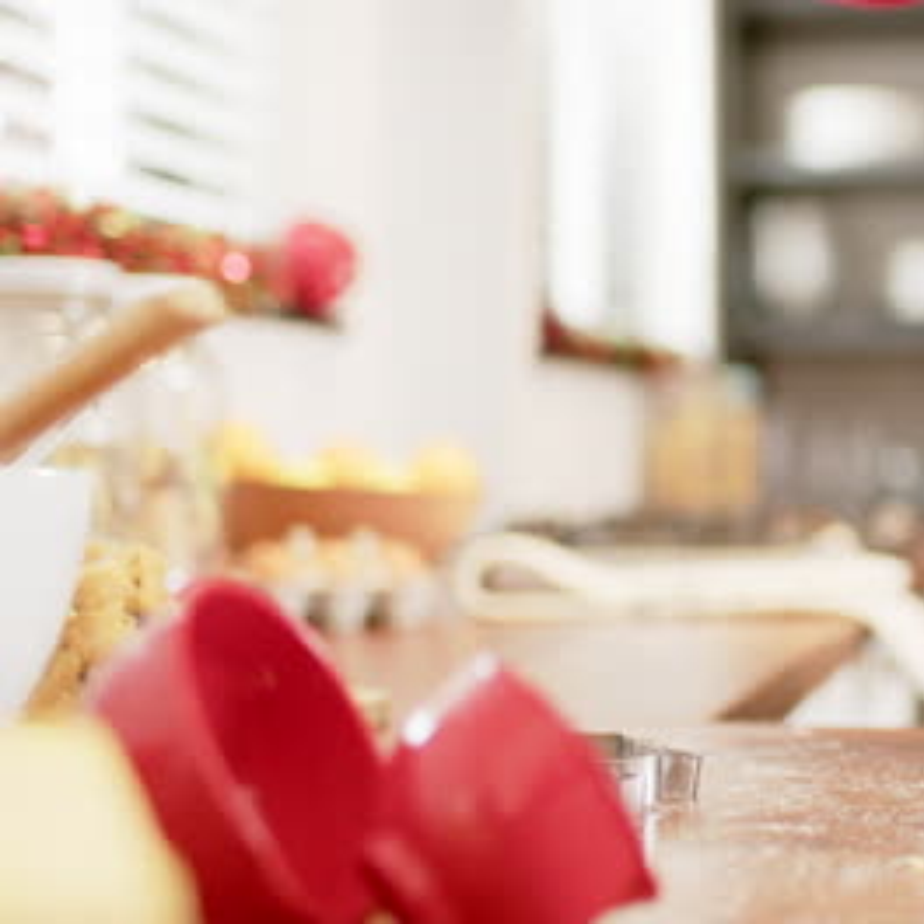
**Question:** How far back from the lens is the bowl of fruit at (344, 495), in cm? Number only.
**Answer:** 282.8

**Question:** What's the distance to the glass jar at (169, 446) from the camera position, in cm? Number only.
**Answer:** 249.2

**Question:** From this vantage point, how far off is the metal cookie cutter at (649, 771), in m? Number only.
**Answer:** 1.707

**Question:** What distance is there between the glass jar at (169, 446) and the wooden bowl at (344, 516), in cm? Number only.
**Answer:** 35.5

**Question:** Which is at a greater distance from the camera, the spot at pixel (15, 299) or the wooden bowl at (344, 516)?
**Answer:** wooden bowl at (344, 516)

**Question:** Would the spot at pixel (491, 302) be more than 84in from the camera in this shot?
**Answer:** Yes

